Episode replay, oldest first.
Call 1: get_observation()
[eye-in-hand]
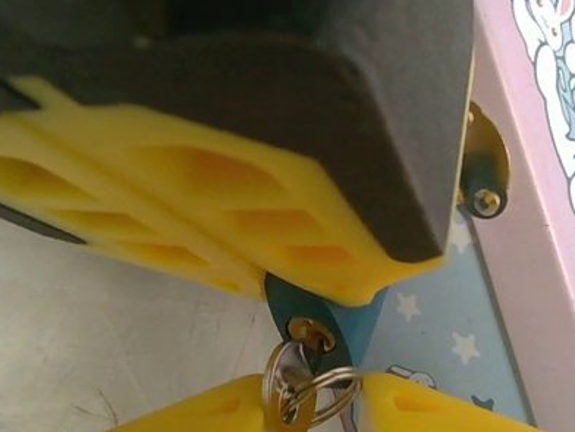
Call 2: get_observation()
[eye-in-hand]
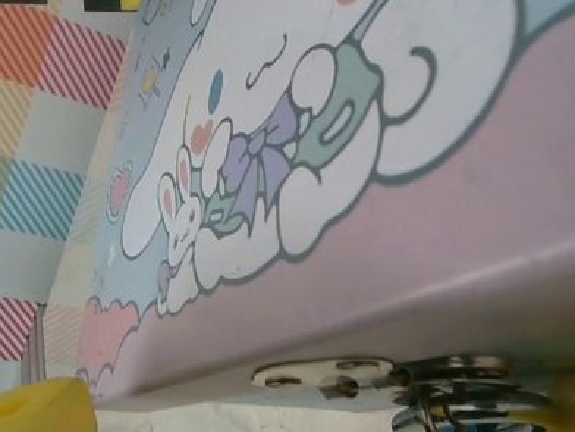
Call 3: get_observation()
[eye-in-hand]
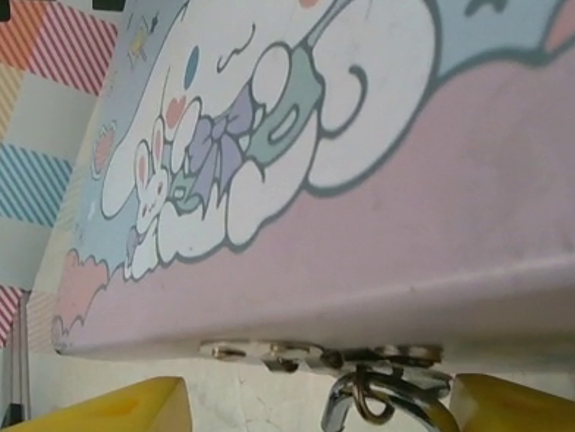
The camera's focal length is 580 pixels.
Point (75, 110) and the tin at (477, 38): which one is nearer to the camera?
the tin at (477, 38)
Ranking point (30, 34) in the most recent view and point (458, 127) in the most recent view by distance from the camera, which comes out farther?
point (30, 34) in the most recent view
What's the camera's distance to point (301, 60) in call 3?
6.6 centimetres
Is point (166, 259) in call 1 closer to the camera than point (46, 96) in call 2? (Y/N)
Y
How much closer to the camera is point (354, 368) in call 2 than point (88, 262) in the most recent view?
5.7 centimetres
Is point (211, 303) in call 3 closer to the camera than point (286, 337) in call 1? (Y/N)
Y
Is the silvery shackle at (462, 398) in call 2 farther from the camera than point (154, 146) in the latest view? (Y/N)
N
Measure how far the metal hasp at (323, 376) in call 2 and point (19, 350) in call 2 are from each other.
79.2 centimetres
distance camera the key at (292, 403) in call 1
8.9 centimetres
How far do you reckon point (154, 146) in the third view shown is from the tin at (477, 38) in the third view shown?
7.5 centimetres
